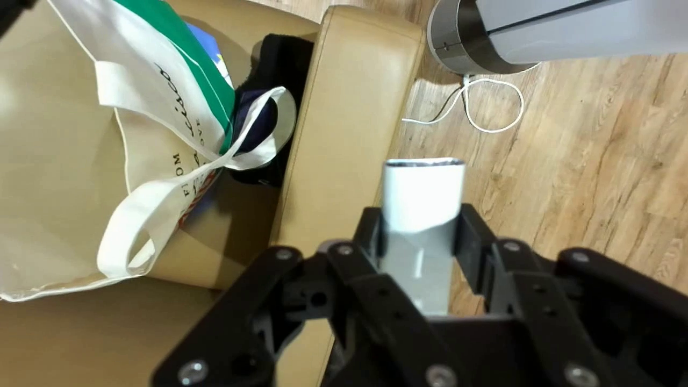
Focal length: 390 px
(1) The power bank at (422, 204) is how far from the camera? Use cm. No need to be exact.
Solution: 16 centimetres.
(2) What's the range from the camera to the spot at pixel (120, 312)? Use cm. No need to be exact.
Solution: 63 centimetres.
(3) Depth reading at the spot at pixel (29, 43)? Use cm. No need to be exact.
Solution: 37 centimetres.
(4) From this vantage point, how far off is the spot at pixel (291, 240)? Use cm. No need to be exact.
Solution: 43 centimetres.
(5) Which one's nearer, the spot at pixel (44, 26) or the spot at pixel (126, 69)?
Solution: The spot at pixel (126, 69).
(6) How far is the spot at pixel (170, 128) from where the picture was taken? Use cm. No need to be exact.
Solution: 31 centimetres.
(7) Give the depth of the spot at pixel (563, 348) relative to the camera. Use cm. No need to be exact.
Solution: 8 centimetres.
